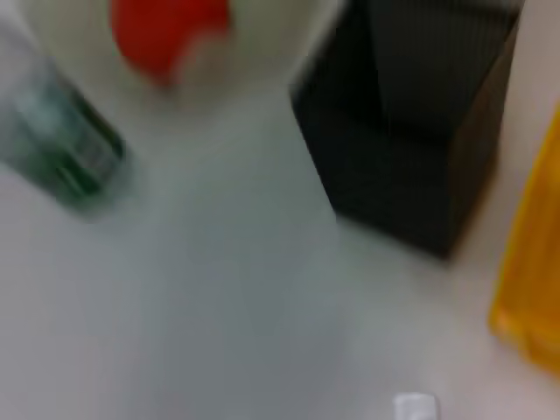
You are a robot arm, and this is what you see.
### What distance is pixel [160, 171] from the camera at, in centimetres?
36.5 centimetres or so.

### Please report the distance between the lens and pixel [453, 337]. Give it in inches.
Roughly 10.8 inches from the viewpoint.

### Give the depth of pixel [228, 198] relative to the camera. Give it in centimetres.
I'd say 34.3 centimetres.

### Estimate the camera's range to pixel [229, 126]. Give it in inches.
It's 14.3 inches away.

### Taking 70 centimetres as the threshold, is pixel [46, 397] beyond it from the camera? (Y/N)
N

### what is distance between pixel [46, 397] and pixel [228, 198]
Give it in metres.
That's roughly 0.165 metres.

